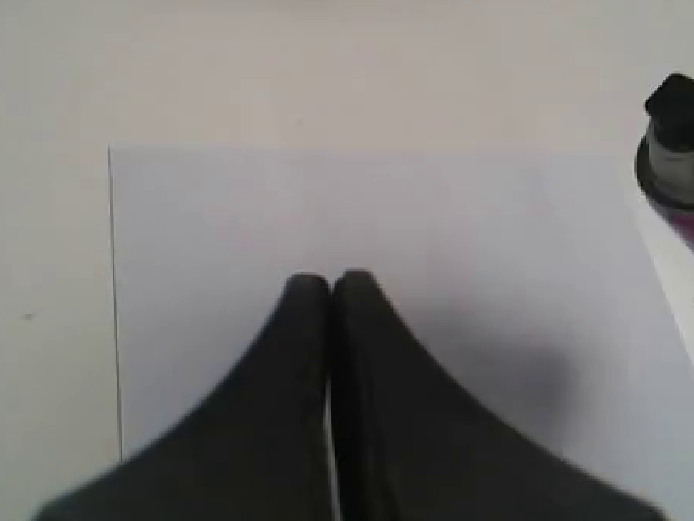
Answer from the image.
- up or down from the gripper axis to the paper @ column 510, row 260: Down
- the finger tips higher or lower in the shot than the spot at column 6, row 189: Lower
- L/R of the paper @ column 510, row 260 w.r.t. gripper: Right
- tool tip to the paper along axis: 289 millimeters
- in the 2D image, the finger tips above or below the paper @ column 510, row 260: Below
